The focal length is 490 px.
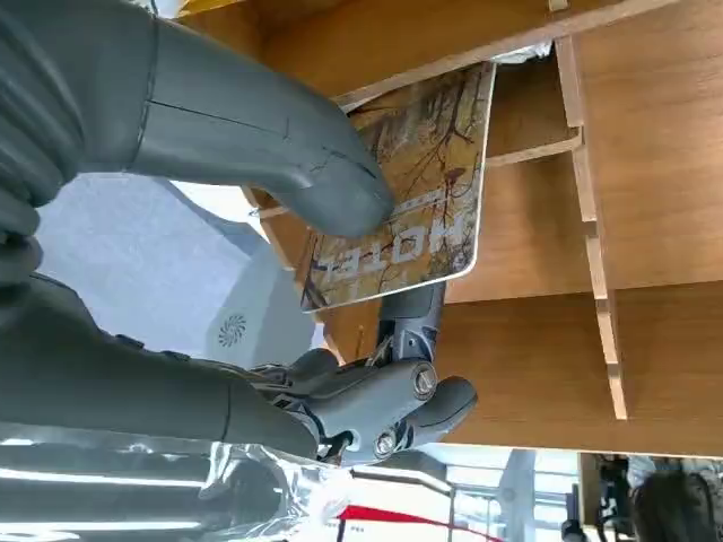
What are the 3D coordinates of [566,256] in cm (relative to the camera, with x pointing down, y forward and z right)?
(-0.6, 19.8, 8.4)

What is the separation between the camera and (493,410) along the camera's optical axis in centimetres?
20.1

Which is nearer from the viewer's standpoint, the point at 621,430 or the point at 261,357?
the point at 621,430

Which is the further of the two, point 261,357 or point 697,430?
point 261,357

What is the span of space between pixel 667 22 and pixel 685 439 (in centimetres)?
13.2

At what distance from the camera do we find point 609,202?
17.4 centimetres

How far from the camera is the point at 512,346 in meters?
0.21

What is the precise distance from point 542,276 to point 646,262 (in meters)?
0.04

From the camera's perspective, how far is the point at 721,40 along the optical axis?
130mm

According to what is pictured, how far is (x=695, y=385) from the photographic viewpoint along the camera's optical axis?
168 millimetres

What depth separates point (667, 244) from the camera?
6.99 inches

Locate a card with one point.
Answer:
[407,192]

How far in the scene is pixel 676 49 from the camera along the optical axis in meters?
0.14

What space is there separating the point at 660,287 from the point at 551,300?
4.2 cm

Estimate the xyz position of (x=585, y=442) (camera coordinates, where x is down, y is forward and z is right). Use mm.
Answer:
(63, 176, 83)

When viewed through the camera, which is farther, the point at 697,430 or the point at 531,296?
the point at 531,296

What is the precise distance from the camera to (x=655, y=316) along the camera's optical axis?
0.613 feet
